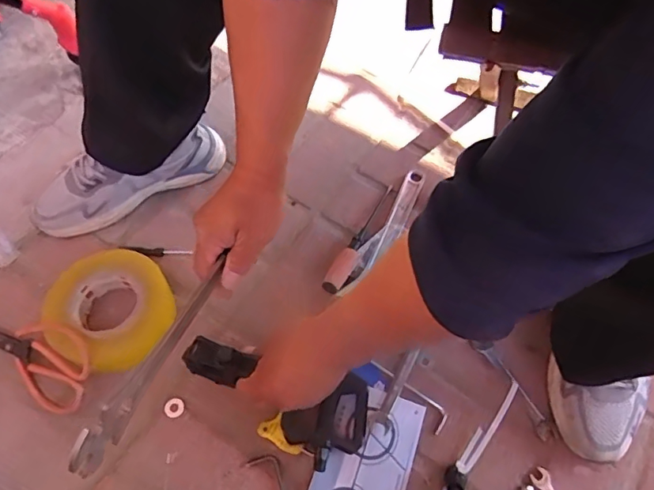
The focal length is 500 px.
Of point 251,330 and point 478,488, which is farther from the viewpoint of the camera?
point 251,330

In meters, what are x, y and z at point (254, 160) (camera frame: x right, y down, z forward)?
(-0.070, -0.081, 0.479)

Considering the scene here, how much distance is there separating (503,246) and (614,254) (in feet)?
0.195

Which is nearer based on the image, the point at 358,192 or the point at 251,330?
the point at 251,330

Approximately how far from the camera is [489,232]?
1.009ft

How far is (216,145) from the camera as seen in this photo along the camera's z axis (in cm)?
73.6

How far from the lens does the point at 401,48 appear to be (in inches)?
35.21

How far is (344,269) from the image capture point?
66.1 cm

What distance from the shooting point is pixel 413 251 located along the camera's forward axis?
0.354 metres

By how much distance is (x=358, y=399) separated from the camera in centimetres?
59.7

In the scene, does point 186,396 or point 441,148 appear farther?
point 441,148

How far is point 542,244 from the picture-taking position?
28.4 cm

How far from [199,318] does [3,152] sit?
412 millimetres

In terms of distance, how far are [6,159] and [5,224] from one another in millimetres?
119

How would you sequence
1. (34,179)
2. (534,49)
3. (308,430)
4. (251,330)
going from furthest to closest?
(34,179) → (251,330) → (308,430) → (534,49)

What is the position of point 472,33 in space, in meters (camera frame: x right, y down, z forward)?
(0.156, -0.227, 0.538)

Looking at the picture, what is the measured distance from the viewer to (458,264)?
320 millimetres

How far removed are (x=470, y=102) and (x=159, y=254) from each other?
55.9cm

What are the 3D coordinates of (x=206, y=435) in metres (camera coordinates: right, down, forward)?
(-0.141, 0.221, 0.580)

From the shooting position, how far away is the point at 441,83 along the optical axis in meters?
0.882

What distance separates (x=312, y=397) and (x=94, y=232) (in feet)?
1.304

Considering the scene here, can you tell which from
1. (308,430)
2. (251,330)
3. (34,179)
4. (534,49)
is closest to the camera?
(534,49)

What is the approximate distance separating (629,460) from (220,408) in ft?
1.593
